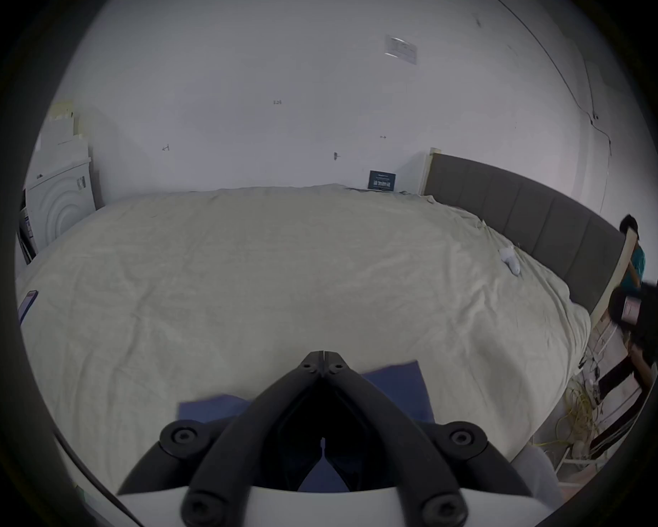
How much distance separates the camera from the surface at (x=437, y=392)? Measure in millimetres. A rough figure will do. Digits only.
187
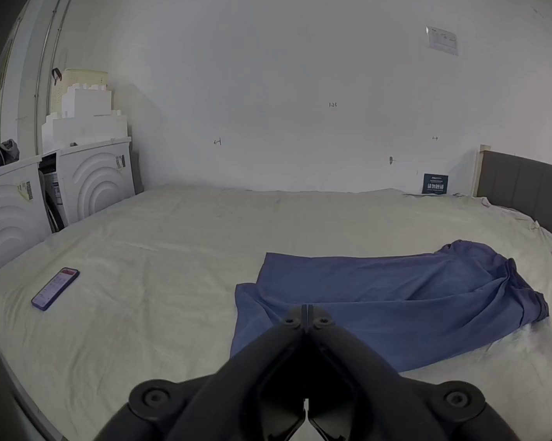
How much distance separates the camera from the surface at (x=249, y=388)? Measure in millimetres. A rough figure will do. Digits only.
54
